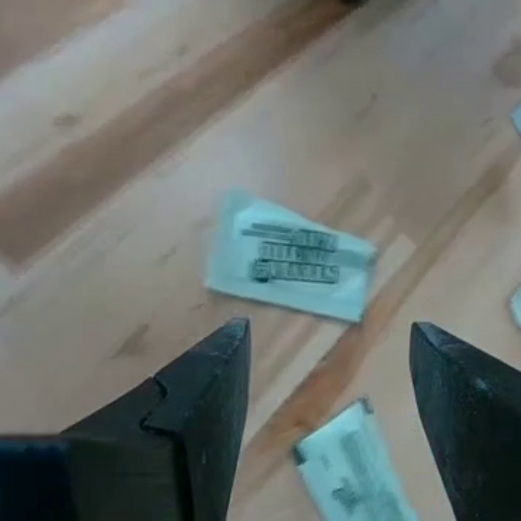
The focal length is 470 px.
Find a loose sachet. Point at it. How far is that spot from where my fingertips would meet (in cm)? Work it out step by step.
Where the fingertips would meet: at (337, 347), depth: about 11.0 cm
Loose sachet: at (290, 259), depth: about 16.7 cm
Forward = object depth - fingertip depth = 16.7 - 11.0 = 5.7 cm
Right of the fingertips: about -1.2 cm
Down from the fingertips: about -2.1 cm
Straight-line distance = sqrt(forward^2 + right^2 + down^2) = sqrt(5.7^2 + (-1.2)^2 + (-2.1)^2) = 6.2 cm
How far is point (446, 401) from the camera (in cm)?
8.8
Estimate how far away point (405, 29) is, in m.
0.20
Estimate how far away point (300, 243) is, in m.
0.17
